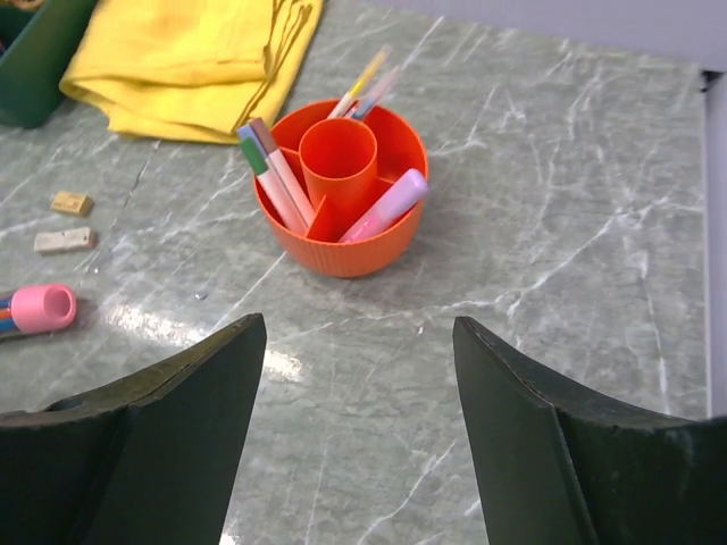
1. What about the orange pot located at 341,256, within 280 millimeters of the jaw tips? True or false?
true
